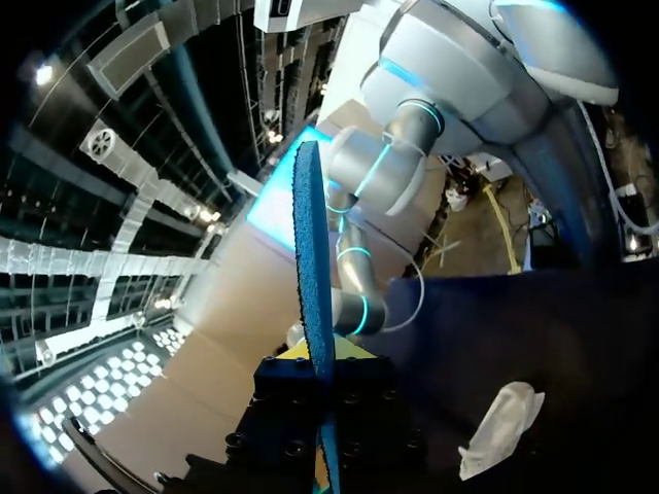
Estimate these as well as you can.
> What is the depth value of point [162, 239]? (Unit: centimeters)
The camera sees point [162, 239] at a depth of 466.3 centimeters.
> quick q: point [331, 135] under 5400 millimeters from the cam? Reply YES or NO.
YES.
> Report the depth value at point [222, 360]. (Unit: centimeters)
Seen from the camera, point [222, 360] lies at a depth of 224.1 centimeters.
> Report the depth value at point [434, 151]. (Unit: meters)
From the viewpoint of this photo, point [434, 151] is 0.521 meters away.
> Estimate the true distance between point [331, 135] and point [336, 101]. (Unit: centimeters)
Taking depth into account, point [331, 135] and point [336, 101] are 131.6 centimeters apart.
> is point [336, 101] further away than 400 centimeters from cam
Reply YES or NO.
NO.
